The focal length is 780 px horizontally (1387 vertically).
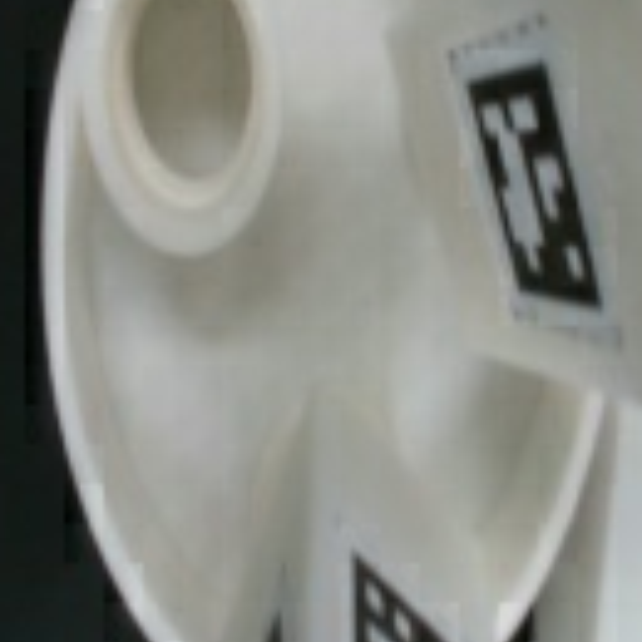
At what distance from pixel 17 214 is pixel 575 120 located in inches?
4.43

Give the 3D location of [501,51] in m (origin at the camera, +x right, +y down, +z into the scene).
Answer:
(0.024, -0.020, 0.103)

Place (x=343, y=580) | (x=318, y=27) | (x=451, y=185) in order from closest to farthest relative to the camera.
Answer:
(x=343, y=580) < (x=451, y=185) < (x=318, y=27)

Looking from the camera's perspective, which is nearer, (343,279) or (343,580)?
(343,580)

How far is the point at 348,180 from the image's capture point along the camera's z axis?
0.156 m

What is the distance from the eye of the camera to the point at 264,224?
155 millimetres

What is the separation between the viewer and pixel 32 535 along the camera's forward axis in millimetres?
167

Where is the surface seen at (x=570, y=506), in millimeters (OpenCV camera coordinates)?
(47, 20, 145)

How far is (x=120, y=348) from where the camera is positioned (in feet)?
0.507

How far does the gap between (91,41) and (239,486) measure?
2.27 inches

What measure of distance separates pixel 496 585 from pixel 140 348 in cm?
7.4

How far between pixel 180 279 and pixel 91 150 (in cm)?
2.3

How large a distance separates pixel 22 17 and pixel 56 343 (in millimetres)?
44

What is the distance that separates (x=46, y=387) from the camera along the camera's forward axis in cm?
16.4

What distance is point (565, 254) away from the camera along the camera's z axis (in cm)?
10.3

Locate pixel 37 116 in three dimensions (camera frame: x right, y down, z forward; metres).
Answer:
(-0.055, -0.023, 0.158)

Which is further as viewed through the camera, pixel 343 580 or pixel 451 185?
pixel 451 185

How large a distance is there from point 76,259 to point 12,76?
3.1cm

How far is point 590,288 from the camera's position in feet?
0.327

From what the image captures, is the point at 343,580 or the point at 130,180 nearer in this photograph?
the point at 343,580

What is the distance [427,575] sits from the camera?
0.395 ft

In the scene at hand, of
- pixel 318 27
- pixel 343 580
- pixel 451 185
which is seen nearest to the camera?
pixel 343 580

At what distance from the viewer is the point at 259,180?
0.134 m
